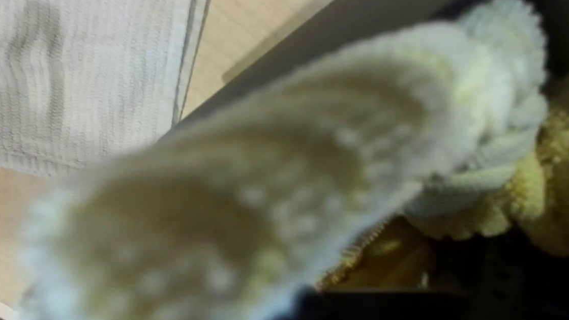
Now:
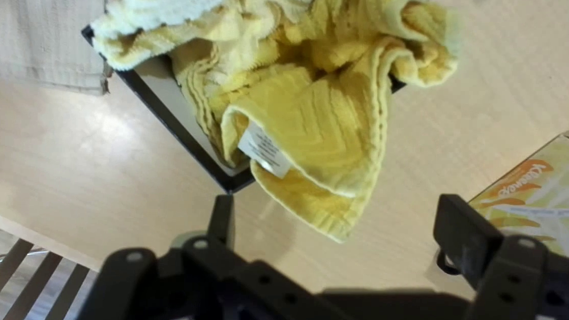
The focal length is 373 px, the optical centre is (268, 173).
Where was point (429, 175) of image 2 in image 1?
hidden
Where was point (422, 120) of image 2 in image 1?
hidden
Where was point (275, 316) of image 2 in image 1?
on the gripper
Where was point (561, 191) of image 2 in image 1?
out of view
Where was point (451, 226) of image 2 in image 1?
on the gripper
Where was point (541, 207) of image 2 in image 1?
out of view
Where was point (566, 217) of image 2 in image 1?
out of view
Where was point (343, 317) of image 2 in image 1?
on the gripper
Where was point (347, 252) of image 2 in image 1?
out of view
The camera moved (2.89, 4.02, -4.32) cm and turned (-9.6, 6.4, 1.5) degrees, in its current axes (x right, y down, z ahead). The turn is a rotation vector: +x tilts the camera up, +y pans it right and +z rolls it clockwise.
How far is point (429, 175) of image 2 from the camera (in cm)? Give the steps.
Same point in image 1: hidden, so can't triangulate
Depth ≈ 36.4 cm
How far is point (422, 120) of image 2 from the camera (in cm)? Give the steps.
Same point in image 1: hidden, so can't triangulate
Depth ≈ 33.6 cm
